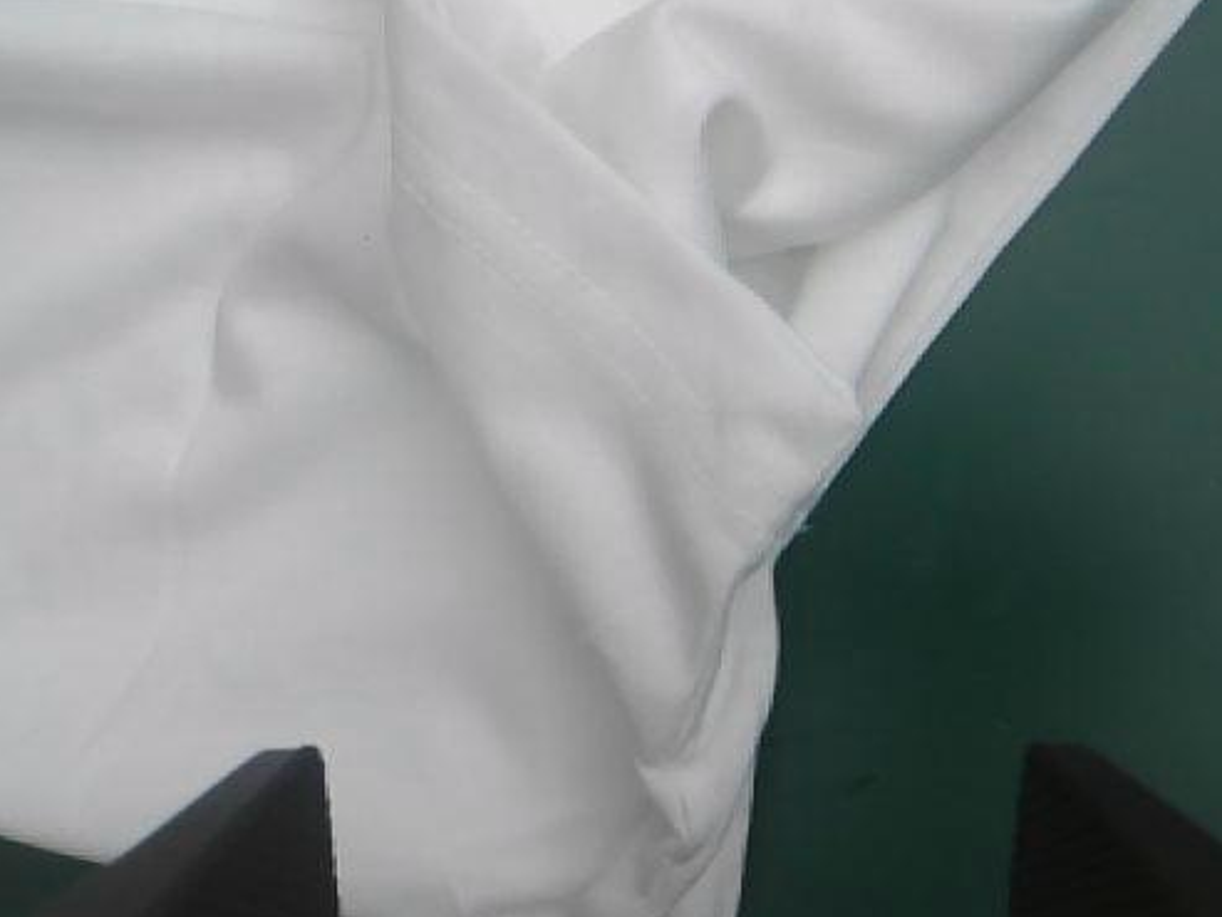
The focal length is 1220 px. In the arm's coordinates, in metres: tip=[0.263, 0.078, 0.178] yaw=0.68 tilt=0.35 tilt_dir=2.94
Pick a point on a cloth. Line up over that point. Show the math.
Cloth: pixel (375, 360)
Going straight down, the gripper lands at: (762, 681)
Error right in the image ≈ -0.078 m
Error up in the image ≈ 0.050 m
Image right, in the arm's axes = (cos(yaw), sin(yaw)) = (cos(0.68), sin(0.68)) = (0.778, 0.629)
Image up, in the arm's axes = (-sin(yaw), cos(yaw)) = (-0.629, 0.778)
Move = error right × image right + error up × image up = -0.078 × (0.778, 0.629) + 0.050 × (-0.629, 0.778) = (-0.092, -0.010) m
Target = tip + move = (0.263, 0.078) + (-0.092, -0.010) = (0.171, 0.068) m
Distance to move = √((-0.092)² + (-0.010)²) = 0.093 m
Lined up before the move (within 0.02 m)? 0.093 ≥ 0.02, so no
